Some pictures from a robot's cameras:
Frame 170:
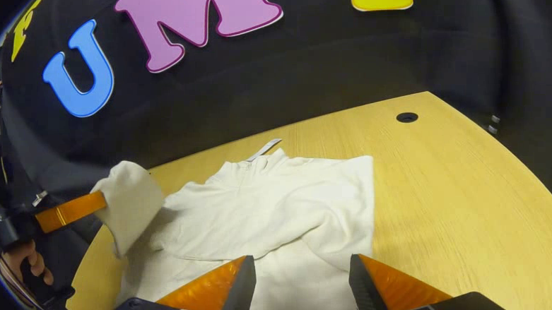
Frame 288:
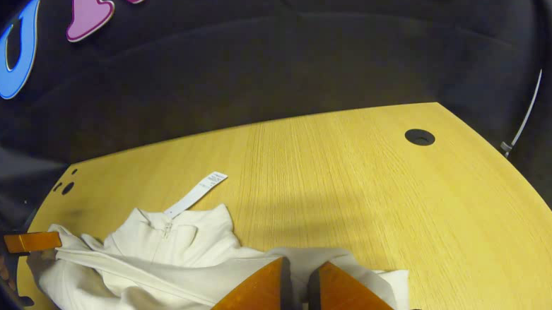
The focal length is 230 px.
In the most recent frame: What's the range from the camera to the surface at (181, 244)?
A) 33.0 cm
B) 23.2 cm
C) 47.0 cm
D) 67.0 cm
B)
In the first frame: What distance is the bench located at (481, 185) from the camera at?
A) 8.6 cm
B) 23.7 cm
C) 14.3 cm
B)
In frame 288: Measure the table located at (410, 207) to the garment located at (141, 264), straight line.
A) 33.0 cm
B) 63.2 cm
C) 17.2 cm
A)
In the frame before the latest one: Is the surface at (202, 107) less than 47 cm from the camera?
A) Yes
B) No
B)
